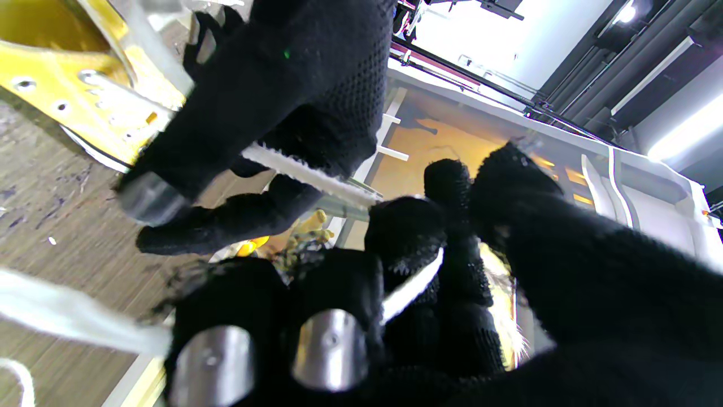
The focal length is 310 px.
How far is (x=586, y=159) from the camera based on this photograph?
0.85m

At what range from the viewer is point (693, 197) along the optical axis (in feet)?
2.75

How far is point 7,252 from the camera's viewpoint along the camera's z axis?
0.666 ft

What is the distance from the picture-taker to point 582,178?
0.81 metres

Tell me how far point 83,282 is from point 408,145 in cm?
65.7

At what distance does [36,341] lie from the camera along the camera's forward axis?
0.829 feet

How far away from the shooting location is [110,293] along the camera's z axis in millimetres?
316

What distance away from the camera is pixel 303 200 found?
0.469 ft

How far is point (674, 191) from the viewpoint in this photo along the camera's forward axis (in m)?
0.84

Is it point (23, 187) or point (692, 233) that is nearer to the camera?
point (23, 187)

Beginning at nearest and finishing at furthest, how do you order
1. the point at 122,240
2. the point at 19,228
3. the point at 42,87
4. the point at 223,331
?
the point at 223,331 → the point at 42,87 → the point at 19,228 → the point at 122,240

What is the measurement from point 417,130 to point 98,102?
71.7 cm

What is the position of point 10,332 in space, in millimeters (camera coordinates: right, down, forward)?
(-264, 94, 227)

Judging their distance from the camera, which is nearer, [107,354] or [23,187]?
[23,187]

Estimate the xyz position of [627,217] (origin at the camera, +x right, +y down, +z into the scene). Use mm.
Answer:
(658, 23, 747)

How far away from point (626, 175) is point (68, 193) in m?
1.13

